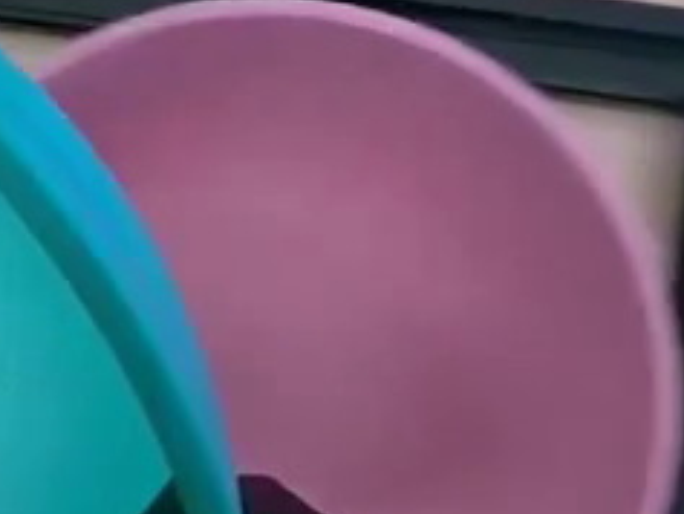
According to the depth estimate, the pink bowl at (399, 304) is 24.7 cm from the camera.
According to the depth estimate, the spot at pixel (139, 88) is 21.1 cm from the camera.
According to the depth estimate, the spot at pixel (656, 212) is 26.5 cm from the camera.
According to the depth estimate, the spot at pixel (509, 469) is 24.3 cm from the camera.
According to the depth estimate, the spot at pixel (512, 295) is 24.3 cm from the camera.
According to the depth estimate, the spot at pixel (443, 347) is 24.8 cm from the camera.
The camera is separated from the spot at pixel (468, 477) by 24.5 cm.
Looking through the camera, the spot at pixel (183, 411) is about 7.0 cm away.
